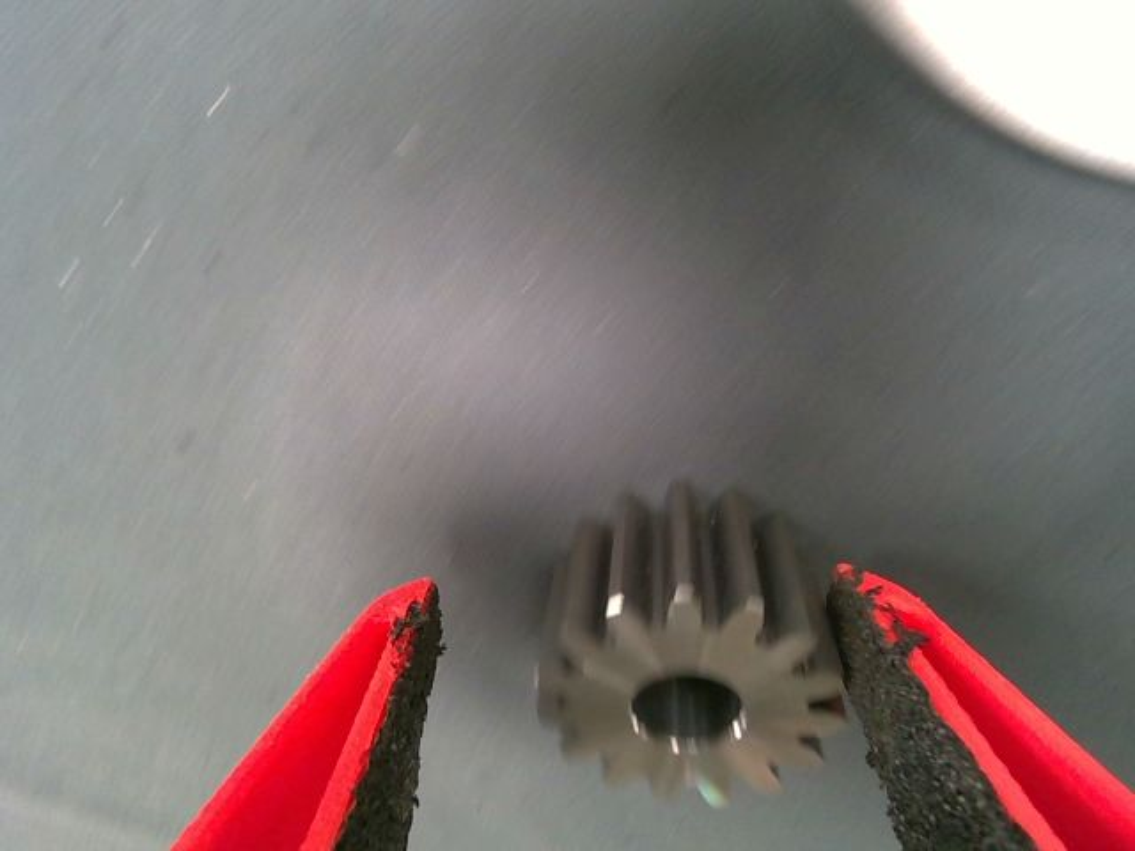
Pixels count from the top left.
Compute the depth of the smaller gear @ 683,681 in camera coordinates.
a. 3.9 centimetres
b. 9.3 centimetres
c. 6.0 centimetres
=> b.
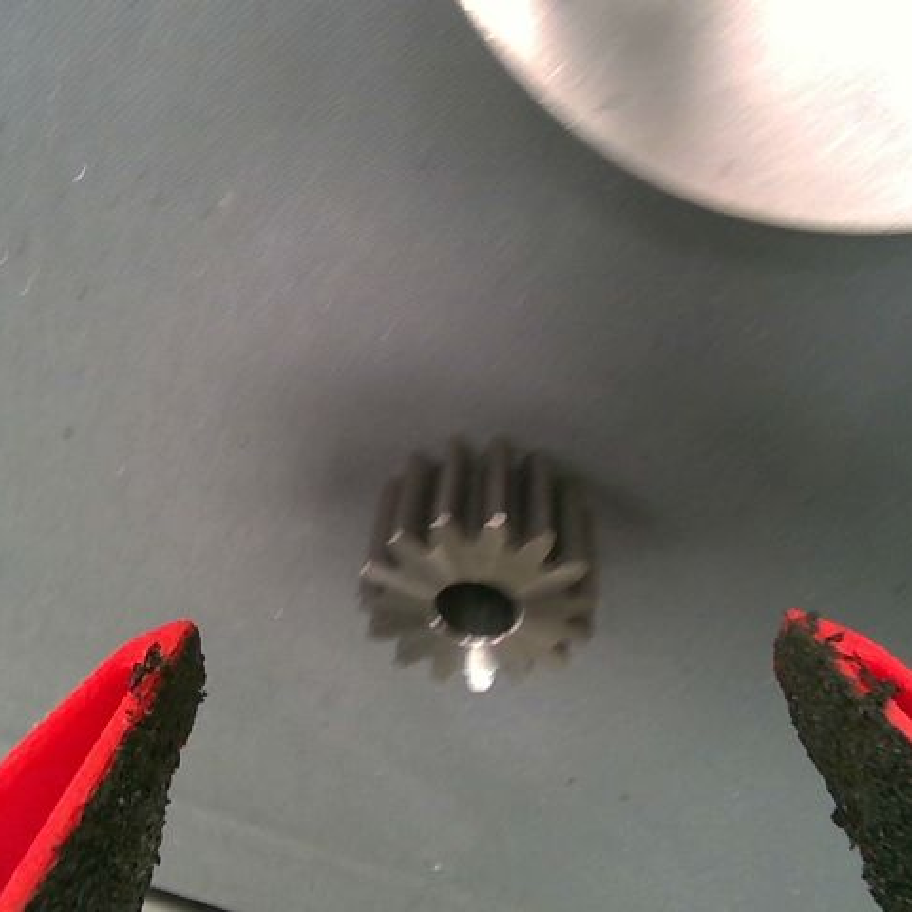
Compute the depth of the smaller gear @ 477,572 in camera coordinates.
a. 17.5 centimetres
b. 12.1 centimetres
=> b.
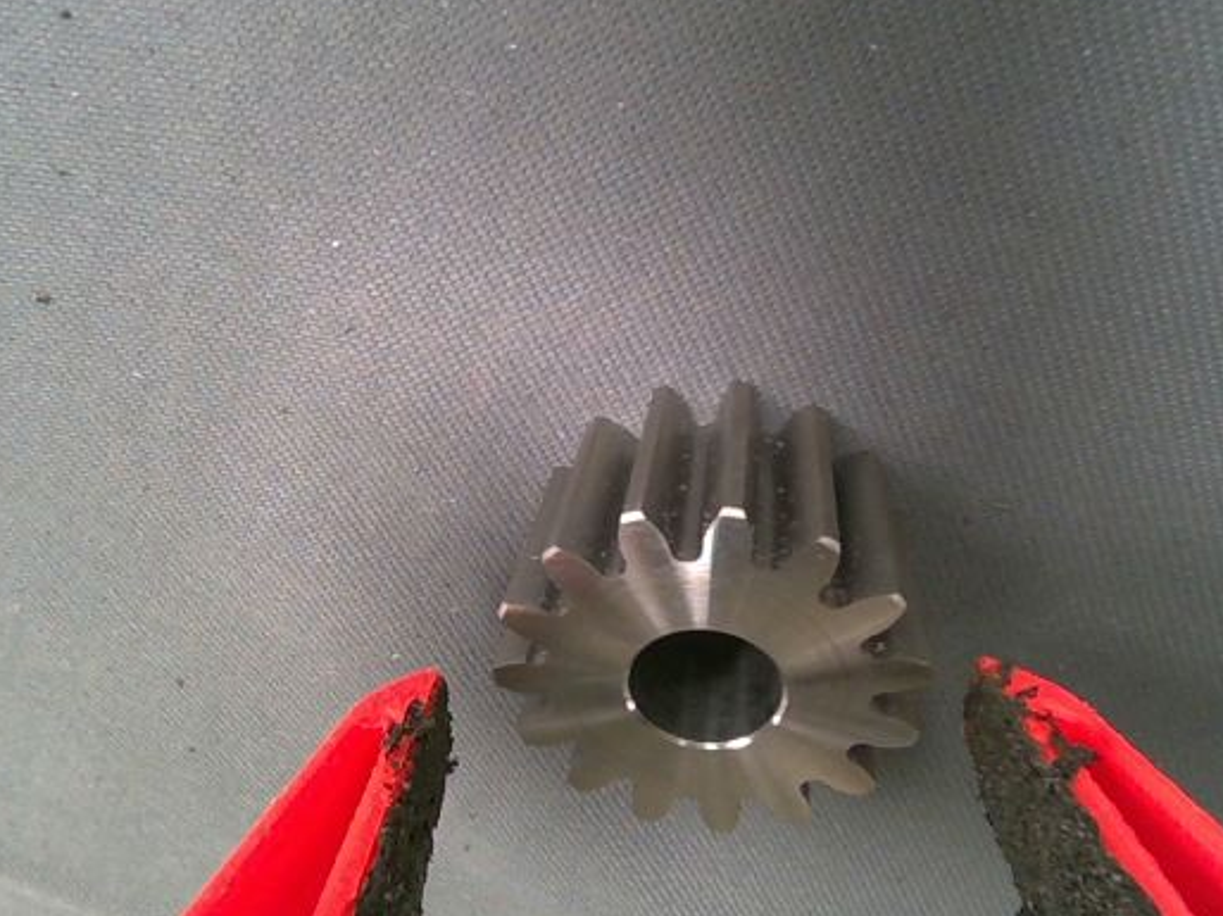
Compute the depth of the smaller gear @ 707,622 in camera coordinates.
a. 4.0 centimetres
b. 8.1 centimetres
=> b.
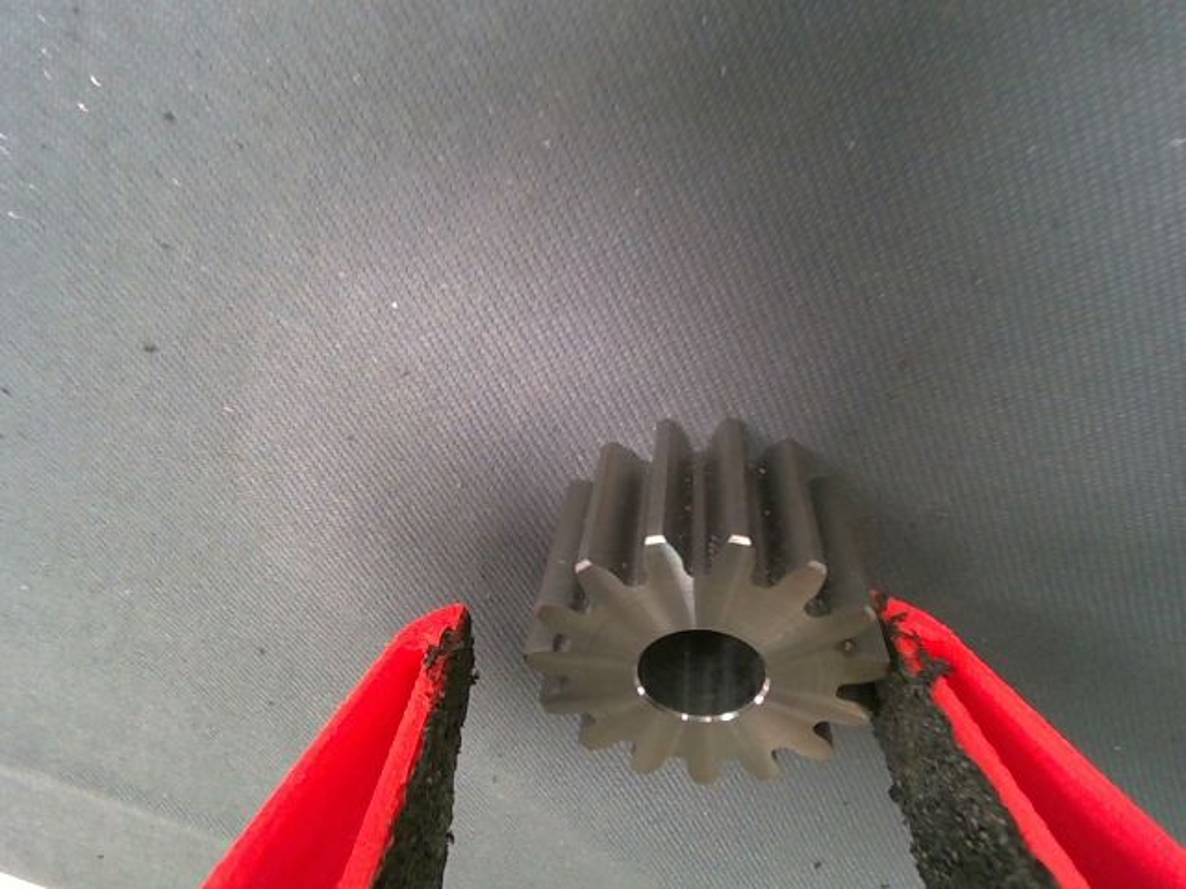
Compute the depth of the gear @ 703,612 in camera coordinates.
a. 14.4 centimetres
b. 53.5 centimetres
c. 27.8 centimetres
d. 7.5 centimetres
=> d.
